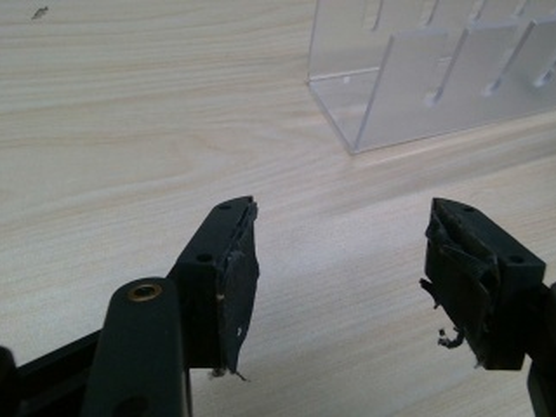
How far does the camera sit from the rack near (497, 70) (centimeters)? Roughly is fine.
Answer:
About 17 centimeters
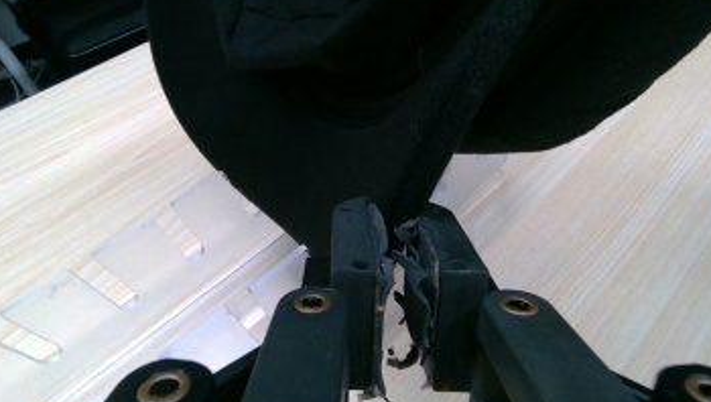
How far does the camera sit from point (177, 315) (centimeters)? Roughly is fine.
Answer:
About 23 centimeters
